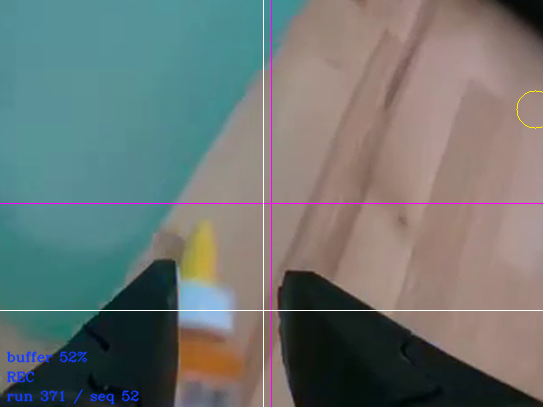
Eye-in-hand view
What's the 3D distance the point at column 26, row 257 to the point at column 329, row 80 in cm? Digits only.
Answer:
17.8
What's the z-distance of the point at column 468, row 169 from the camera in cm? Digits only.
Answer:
31.6
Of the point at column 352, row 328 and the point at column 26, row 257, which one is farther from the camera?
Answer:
point at column 26, row 257
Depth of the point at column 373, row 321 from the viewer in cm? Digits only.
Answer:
8.5
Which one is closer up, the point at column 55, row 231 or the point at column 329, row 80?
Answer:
point at column 55, row 231
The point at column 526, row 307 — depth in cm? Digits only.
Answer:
29.7
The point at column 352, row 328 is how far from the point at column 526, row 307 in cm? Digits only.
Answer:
24.7
